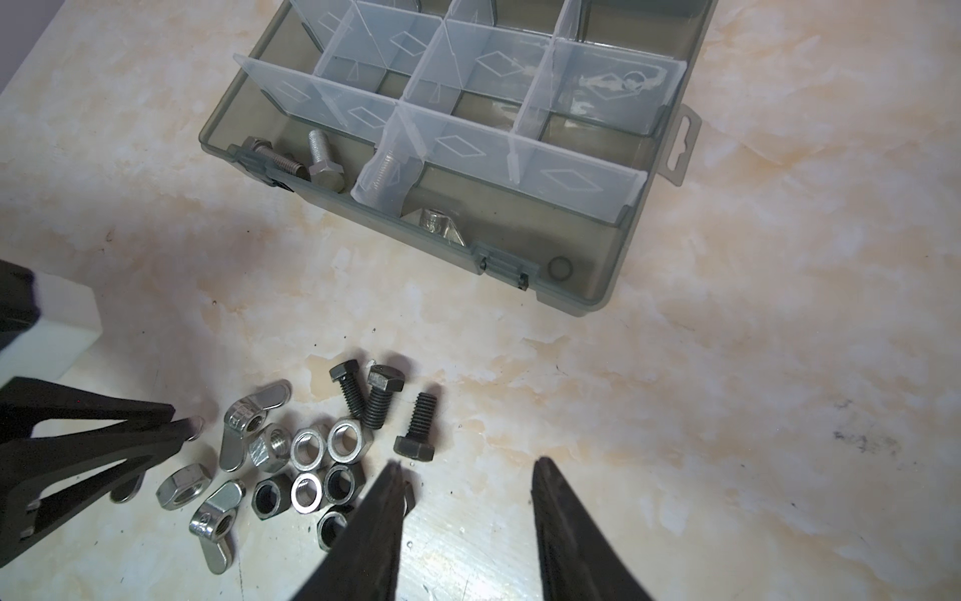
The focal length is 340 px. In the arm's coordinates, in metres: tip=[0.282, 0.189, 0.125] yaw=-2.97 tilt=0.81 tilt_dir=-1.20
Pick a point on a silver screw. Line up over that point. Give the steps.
Silver screw: at (325, 172)
Going straight down, the gripper lands at: (503, 441)
Offset right in the picture ≈ -0.119 m
Offset up in the picture ≈ 0.171 m
Picture right, in the arm's axes = (cos(yaw), sin(yaw)) = (cos(-2.97), sin(-2.97)) = (-0.985, -0.171)
Picture up, in the arm's axes = (-sin(yaw), cos(yaw)) = (0.171, -0.985)
Move = offset right × picture right + offset up × picture up = -0.119 × (-0.985, -0.171) + 0.171 × (0.171, -0.985) = (0.146, -0.148) m
Target = tip + move = (0.282, 0.189) + (0.146, -0.148) = (0.428, 0.041) m
Distance to move = √(0.146² + (-0.148)²) = 0.208 m
Lined up before the move (within 0.02 m)? 0.208 ≥ 0.02, so no
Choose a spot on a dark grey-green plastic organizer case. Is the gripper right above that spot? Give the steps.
Dark grey-green plastic organizer case: at (502, 115)
Going straight down, the gripper lands at: (503, 441)
Offset right in the picture ≈ 0.009 m
Offset up in the picture ≈ 0.213 m
Picture right, in the arm's axes = (cos(yaw), sin(yaw)) = (cos(-2.97), sin(-2.97)) = (-0.985, -0.171)
Picture up, in the arm's axes = (-sin(yaw), cos(yaw)) = (0.171, -0.985)
Move = offset right × picture right + offset up × picture up = 0.009 × (-0.985, -0.171) + 0.213 × (0.171, -0.985) = (0.028, -0.211) m
Target = tip + move = (0.282, 0.189) + (0.028, -0.211) = (0.310, -0.022) m
Distance to move = √(0.028² + (-0.211)²) = 0.213 m
Lined up (within 0.02 m)? 0.213 ≥ 0.02, so no
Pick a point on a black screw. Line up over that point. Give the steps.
Black screw: at (342, 374)
Going straight down, the gripper lands at: (503, 441)
Offset right in the picture ≈ -0.098 m
Offset up in the picture ≈ 0.037 m
Picture right, in the arm's axes = (cos(yaw), sin(yaw)) = (cos(-2.97), sin(-2.97)) = (-0.985, -0.171)
Picture up, in the arm's axes = (-sin(yaw), cos(yaw)) = (0.171, -0.985)
Move = offset right × picture right + offset up × picture up = -0.098 × (-0.985, -0.171) + 0.037 × (0.171, -0.985) = (0.103, -0.020) m
Target = tip + move = (0.282, 0.189) + (0.103, -0.020) = (0.385, 0.169) m
Distance to move = √(0.103² + (-0.020)²) = 0.105 m
Lined up before the move (within 0.02 m)? 0.105 ≥ 0.02, so no
